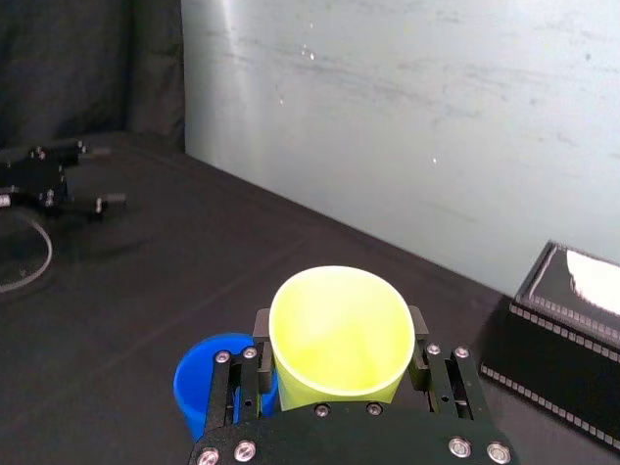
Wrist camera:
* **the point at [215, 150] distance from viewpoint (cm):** 114.8
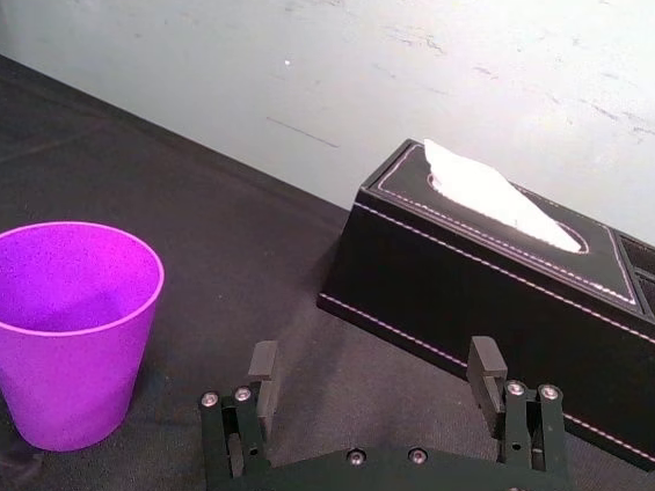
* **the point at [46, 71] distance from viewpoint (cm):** 83.7
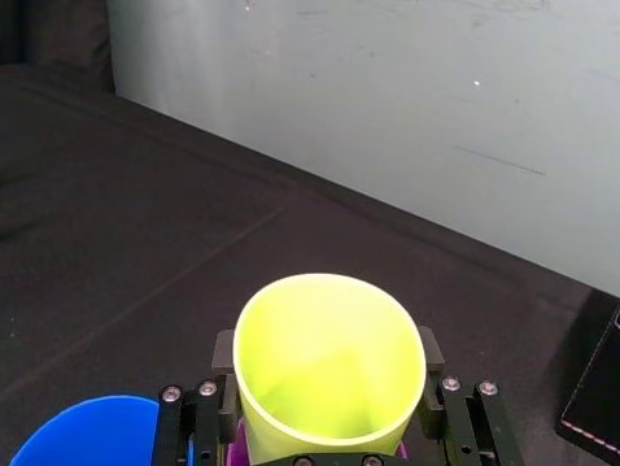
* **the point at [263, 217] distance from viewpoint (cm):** 44.9
